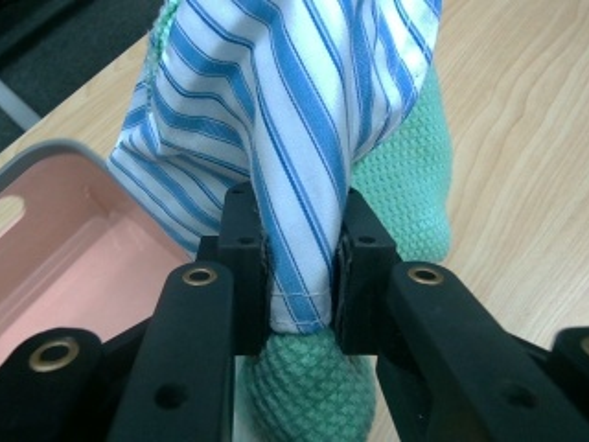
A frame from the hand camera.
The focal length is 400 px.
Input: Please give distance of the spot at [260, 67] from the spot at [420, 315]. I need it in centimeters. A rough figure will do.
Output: ~6 centimetres
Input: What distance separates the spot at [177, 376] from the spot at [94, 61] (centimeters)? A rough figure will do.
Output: ~157 centimetres
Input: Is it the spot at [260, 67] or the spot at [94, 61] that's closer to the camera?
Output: the spot at [260, 67]
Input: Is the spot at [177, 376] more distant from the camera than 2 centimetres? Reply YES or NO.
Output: YES
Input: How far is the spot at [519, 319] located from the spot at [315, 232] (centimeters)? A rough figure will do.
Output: ~24 centimetres
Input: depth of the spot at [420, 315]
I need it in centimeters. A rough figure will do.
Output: ~7 centimetres
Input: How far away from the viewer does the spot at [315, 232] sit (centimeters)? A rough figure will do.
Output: ~8 centimetres
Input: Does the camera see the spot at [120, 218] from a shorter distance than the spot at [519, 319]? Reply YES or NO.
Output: NO
